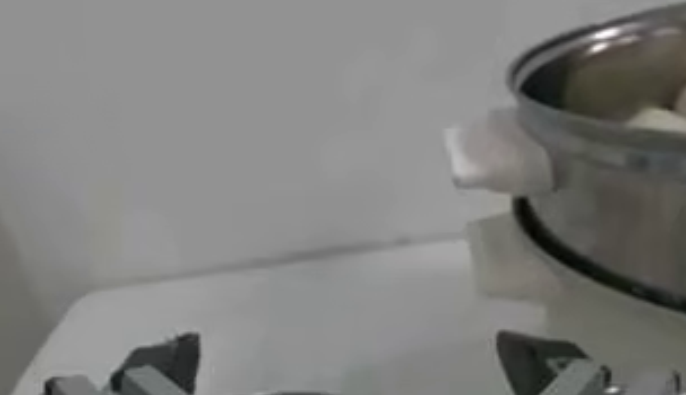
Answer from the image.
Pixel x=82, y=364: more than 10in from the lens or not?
Yep.
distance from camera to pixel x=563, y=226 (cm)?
The depth is 35.0cm.
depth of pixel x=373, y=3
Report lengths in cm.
About 65.1cm.
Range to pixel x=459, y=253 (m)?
I'd say 0.690m.
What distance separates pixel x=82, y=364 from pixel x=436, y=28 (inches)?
16.6in
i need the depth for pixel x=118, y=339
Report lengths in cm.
Maybe 65.3cm.
